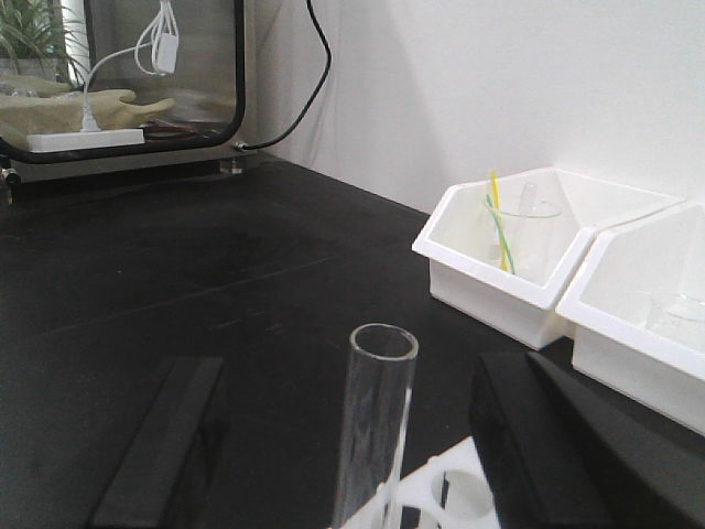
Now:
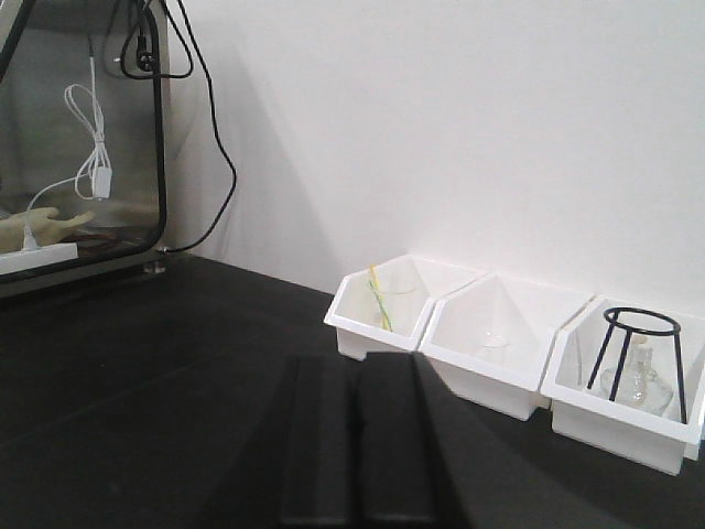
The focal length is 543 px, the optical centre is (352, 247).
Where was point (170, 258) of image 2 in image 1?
[249, 158]
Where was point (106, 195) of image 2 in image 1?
[170, 70]
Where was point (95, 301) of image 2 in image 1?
[151, 197]
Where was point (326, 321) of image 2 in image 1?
[415, 247]
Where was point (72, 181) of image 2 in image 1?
[132, 51]
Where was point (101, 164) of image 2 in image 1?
[167, 30]
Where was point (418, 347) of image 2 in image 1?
[556, 303]
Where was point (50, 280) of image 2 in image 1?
[100, 167]
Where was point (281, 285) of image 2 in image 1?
[374, 201]
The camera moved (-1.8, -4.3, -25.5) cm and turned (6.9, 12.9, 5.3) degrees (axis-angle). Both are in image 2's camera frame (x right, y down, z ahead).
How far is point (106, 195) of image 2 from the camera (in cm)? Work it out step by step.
Match in image 1: (170, 70)
Lens distortion: small
With the camera's turn undone = (170, 70) rotated by (-6.9, -12.9, -5.3) degrees = (14, 149)
Shift in x = 14 - 106 = -92 px
Pixels from centre = 14 - 352 = -338 px
Depth = (focal length × move right - pixels from centre × move ahead) / shift = (543 × (-1.8) - (-338) × (-25.5)) / (-92) = (-977.4 - 8619) / (-92) = -9596.4 / (-92) = 104.3 cm
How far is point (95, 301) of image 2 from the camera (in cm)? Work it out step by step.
Match in image 1: (151, 197)
Lens distortion: small
With the camera's turn undone = (151, 197) rotated by (-6.9, -12.9, -5.3) degrees = (-4, 288)
Shift in x = -4 - 95 = -99 px
Pixels from centre = -4 - 352 = -356 px
Depth = (focal length × move right - pixels from centre × move ahead) / shift = (543 × (-1.8) - (-356) × (-25.5)) / (-99) = (-977.4 - 9078) / (-99) = -10055.4 / (-99) = 101.6 cm
